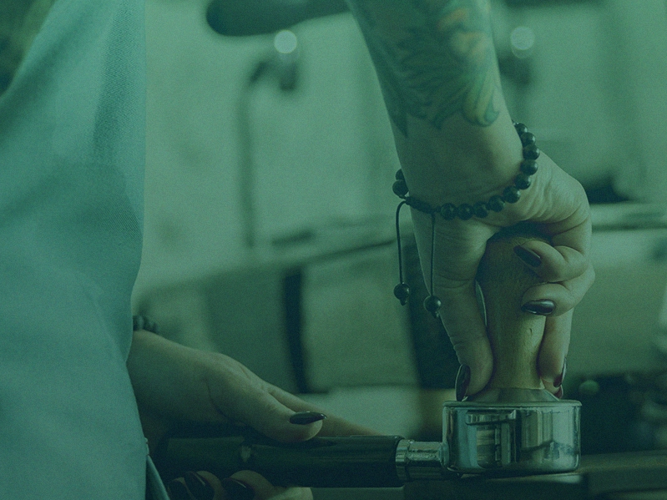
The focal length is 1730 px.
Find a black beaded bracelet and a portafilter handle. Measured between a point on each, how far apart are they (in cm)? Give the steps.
Black beaded bracelet: pixel (457, 216), depth ≈ 90.2 cm
Portafilter handle: pixel (306, 460), depth ≈ 83.1 cm
Offset in the image plane ≈ 13.9 cm
Depth offset = 90.2 - 83.1 = 7.1 cm
Straight-line distance = sqrt(offset in the image plane^2 + depth offset^2) = sqrt(13.9^2 + 7.1^2) = 15.6 cm
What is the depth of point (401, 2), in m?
0.857
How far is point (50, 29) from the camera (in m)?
0.813
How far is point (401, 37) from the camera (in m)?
0.873
